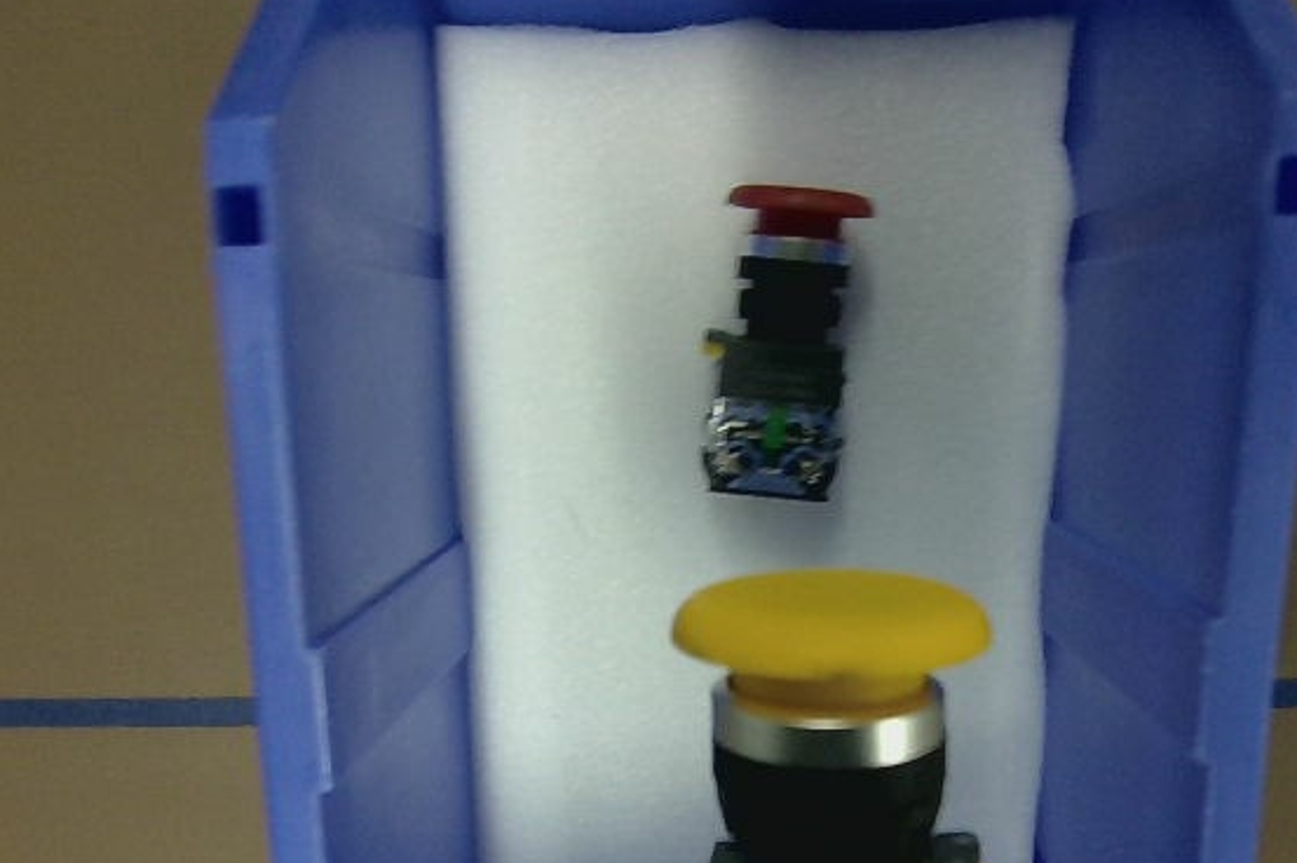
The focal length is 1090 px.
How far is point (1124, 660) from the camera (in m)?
0.260
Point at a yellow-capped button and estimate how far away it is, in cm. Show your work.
Position in the image: (819, 639)
Edges: (676, 641), (988, 641)
Size in pixels = 988 − 676 = 312 px
Physical size ≈ 4.4 cm
Depth = focal length × physical size ÷ size in pixels = 1090 × 4.4 ÷ 312 = 15.4 cm
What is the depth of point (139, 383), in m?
0.334
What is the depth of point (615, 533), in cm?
31.5
